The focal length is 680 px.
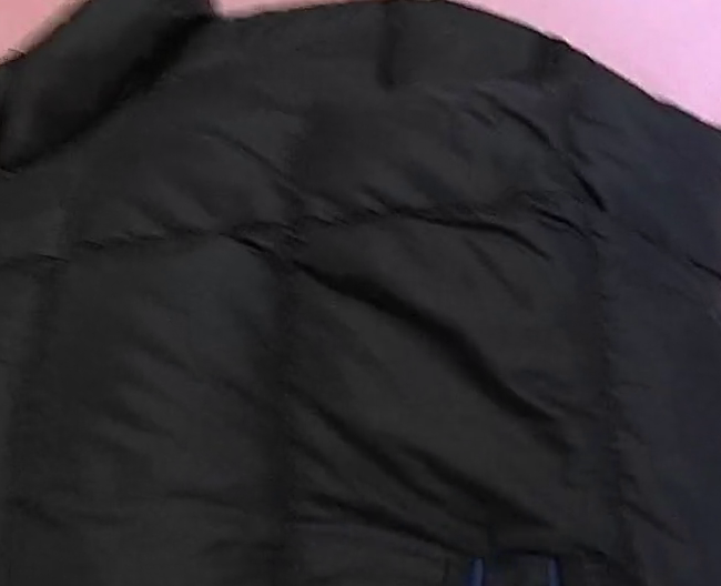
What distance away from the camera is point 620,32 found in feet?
0.859

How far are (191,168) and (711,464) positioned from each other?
167mm

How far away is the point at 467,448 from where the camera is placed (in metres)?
0.138

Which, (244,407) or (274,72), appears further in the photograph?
(274,72)

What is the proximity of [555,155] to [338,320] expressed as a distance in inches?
2.78

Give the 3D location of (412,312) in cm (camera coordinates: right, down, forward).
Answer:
(1.2, 0.4, 15.7)

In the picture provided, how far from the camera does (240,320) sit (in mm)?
166

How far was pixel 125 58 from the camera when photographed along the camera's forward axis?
26.2cm

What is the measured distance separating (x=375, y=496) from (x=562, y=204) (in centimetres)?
8.3

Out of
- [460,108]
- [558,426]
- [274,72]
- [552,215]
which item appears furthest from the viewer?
[274,72]

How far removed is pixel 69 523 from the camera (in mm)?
147

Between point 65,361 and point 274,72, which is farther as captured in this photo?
point 274,72

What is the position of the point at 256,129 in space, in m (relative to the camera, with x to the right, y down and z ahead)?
(-0.034, -0.051, 0.208)

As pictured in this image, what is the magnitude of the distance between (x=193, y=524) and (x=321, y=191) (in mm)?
89

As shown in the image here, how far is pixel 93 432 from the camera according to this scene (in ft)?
0.517

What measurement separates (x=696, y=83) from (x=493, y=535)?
0.202 metres

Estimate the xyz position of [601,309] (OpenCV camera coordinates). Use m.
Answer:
(0.055, 0.003, 0.150)

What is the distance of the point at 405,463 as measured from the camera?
14.0cm

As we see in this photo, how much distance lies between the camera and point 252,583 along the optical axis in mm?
133

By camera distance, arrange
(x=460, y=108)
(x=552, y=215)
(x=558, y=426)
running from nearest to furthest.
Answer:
(x=558, y=426), (x=552, y=215), (x=460, y=108)

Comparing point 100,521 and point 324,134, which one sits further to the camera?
point 324,134

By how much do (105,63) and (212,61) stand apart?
0.151 feet

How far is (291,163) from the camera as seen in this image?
19.1 centimetres
